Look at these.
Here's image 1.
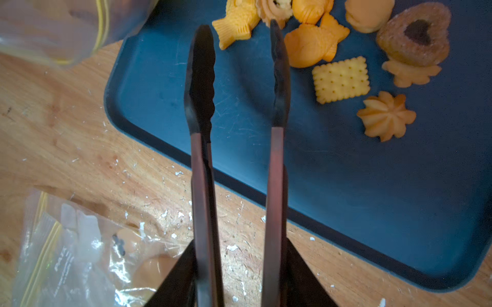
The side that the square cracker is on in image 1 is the right.
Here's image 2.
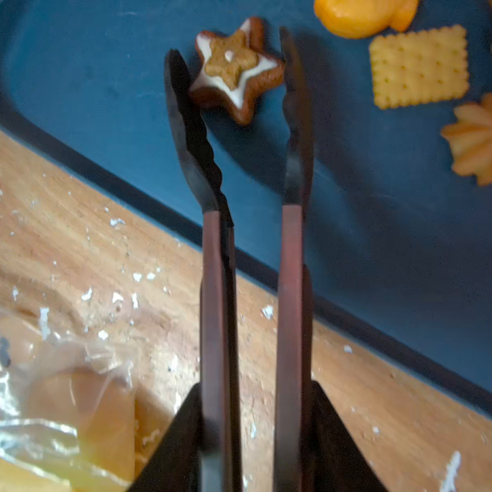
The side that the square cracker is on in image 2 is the right.
